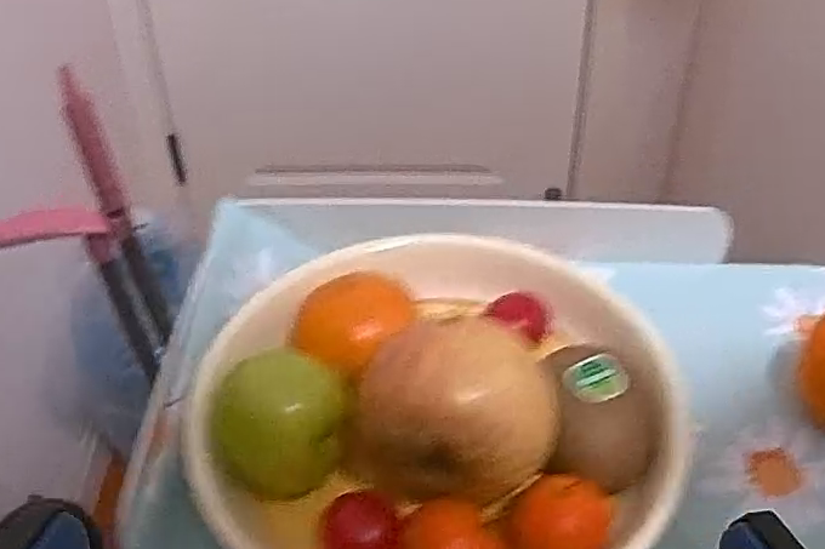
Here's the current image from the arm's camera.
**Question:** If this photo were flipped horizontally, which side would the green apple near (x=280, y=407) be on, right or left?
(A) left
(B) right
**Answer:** (B)

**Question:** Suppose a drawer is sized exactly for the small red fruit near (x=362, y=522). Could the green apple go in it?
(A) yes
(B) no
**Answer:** (B)

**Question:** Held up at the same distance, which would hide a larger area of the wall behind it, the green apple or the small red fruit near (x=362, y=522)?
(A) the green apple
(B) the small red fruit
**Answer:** (A)

